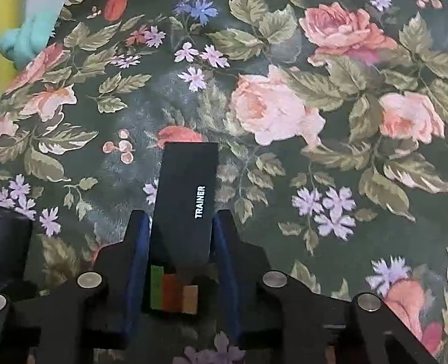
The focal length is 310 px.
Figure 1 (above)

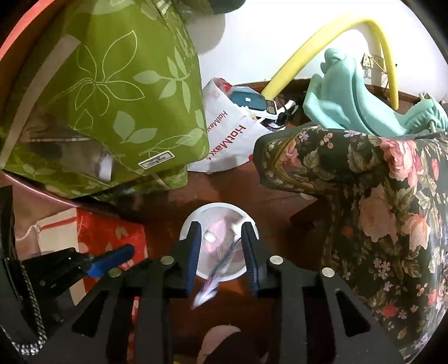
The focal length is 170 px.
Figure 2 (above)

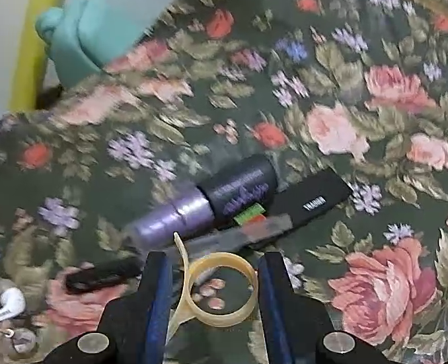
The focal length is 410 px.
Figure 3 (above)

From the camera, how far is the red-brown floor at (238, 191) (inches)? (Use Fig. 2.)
24.2 in.
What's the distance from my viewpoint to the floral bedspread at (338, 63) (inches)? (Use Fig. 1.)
6.0 in.
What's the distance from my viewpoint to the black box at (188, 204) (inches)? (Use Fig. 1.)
5.0 in.
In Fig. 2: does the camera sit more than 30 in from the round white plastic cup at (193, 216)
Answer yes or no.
No.
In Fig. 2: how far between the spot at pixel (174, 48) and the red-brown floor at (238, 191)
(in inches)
20.0 in.
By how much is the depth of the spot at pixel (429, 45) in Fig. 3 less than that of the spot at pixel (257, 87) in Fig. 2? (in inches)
14.6 in.
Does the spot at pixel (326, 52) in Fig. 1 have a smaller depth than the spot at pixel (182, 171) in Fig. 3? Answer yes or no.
Yes.
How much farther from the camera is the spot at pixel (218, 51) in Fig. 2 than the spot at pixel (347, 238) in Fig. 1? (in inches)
15.1 in.
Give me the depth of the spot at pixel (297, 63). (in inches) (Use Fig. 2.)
19.7 in.
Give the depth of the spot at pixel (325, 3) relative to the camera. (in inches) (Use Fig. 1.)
6.5 in.
